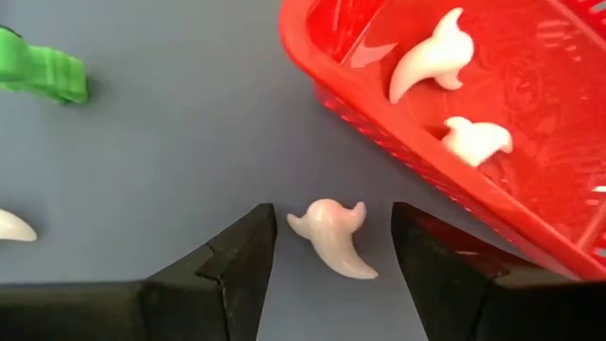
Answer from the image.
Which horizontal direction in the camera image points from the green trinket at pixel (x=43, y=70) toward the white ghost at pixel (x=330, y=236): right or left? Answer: right
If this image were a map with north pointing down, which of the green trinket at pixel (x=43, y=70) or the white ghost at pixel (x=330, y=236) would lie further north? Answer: the white ghost
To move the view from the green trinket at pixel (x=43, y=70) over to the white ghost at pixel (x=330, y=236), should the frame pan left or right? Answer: right
